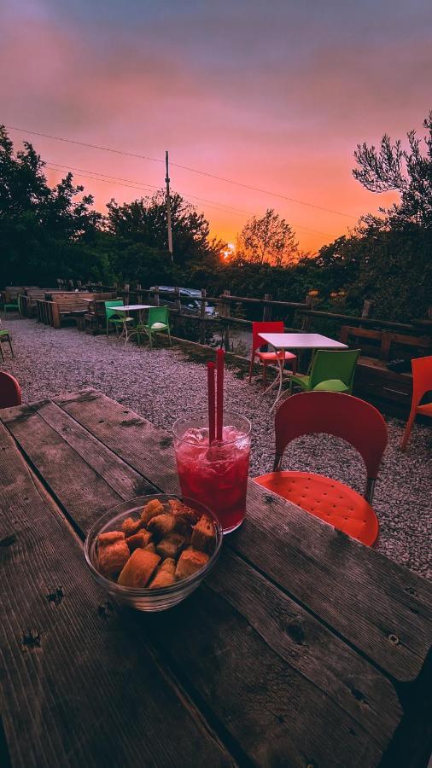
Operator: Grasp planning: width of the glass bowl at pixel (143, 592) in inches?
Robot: 3.9 inches
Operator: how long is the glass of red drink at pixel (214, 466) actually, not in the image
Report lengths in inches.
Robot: 5.0 inches
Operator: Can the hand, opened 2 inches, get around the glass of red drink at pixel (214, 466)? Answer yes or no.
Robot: no
